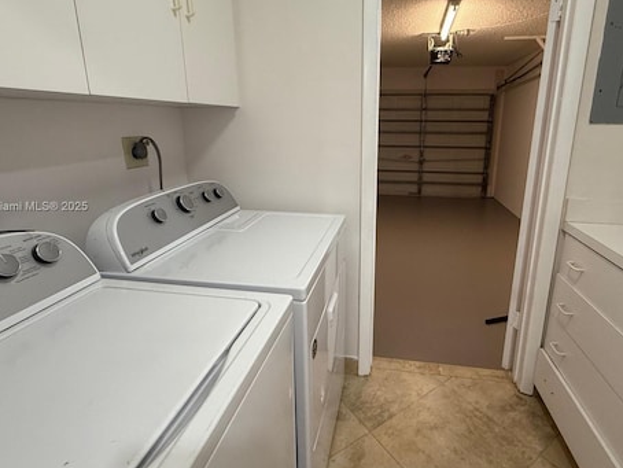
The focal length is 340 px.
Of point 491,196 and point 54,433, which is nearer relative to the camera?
point 54,433

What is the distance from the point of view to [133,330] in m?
0.74

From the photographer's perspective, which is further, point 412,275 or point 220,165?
point 412,275

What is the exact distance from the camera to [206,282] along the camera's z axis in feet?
3.02

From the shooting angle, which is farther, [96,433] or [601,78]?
[601,78]

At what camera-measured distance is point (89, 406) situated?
55 centimetres

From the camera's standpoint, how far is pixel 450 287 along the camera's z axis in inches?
108

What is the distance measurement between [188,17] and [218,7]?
9.9 inches

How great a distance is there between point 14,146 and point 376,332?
76.7 inches

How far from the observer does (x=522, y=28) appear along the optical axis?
3.07 m

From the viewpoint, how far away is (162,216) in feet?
3.82

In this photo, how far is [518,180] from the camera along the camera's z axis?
4.76 metres

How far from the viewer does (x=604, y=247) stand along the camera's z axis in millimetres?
1086

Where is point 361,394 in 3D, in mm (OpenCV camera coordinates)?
(274, 805, 1775)

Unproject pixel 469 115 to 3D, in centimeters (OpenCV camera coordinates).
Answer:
(297, -220, 581)

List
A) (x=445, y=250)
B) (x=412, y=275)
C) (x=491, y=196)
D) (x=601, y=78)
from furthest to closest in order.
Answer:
1. (x=491, y=196)
2. (x=445, y=250)
3. (x=412, y=275)
4. (x=601, y=78)

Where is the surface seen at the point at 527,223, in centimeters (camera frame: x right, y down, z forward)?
(105, -6, 152)

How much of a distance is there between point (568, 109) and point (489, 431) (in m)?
1.43

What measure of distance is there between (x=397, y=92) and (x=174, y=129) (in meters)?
5.40

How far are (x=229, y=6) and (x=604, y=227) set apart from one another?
1.83 m

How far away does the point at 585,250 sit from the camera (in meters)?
1.22

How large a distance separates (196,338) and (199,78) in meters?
0.96

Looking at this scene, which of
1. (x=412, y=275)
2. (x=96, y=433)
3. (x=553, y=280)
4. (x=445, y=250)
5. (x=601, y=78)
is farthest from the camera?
(x=445, y=250)
